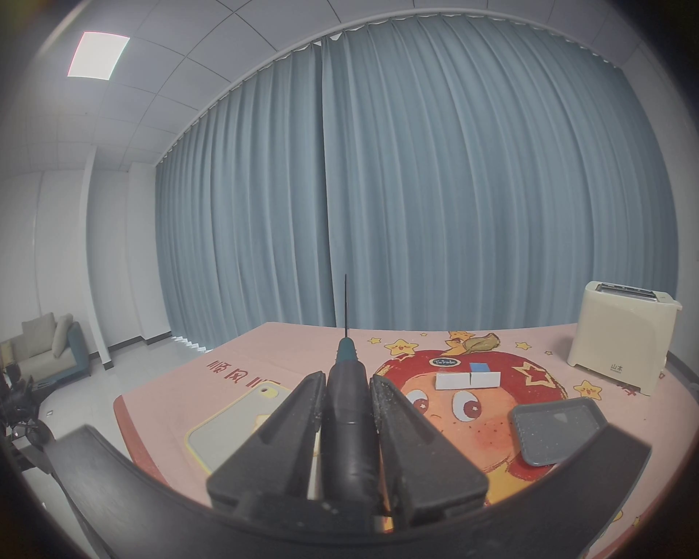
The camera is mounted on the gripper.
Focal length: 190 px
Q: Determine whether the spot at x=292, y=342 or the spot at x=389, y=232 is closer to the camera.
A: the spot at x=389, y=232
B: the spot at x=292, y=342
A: B
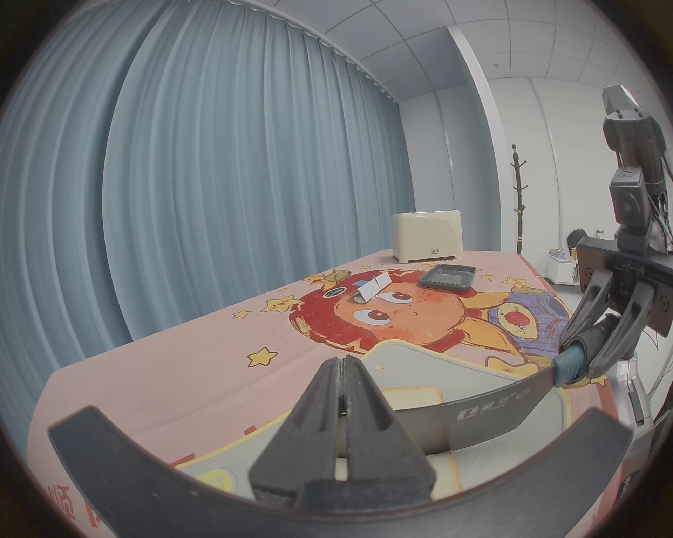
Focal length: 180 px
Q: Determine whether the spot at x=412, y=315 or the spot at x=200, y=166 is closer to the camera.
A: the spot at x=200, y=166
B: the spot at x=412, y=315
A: B
